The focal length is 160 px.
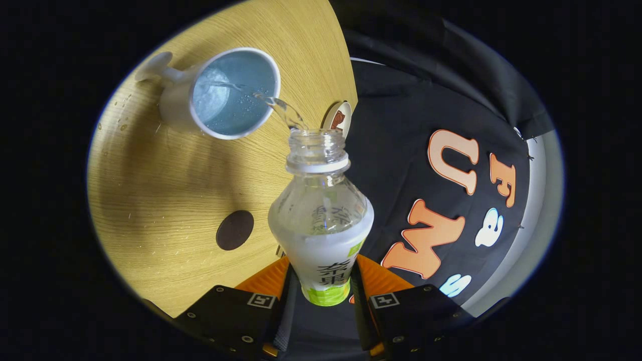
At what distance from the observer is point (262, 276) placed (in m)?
0.096

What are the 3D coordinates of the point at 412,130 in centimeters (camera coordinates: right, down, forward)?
(38.7, -29.0, 61.8)

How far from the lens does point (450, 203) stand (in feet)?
1.733

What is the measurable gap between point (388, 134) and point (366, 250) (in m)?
0.556

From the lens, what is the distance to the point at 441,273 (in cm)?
48.8

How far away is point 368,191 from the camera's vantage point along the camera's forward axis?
61.9 centimetres

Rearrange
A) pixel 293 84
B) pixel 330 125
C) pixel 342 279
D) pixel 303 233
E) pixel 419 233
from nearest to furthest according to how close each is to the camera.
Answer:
1. pixel 303 233
2. pixel 342 279
3. pixel 293 84
4. pixel 330 125
5. pixel 419 233

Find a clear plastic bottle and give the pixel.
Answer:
(321, 215)

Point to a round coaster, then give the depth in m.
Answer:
[337,119], 0.490 m

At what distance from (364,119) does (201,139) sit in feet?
2.238

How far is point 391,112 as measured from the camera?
0.653m

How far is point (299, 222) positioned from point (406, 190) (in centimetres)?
60.3

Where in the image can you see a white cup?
[220,95]

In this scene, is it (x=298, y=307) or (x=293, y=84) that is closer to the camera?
(x=293, y=84)

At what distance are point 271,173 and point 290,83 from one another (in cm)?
22.3

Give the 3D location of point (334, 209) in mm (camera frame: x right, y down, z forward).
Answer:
(4, 13, 79)

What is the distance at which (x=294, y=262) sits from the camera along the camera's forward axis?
3.71 inches

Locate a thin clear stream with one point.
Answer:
(281, 107)

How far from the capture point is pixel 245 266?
35.4 cm

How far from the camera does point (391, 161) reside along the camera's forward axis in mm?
619

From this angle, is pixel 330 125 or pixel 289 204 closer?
pixel 289 204

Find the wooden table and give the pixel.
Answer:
(165, 201)
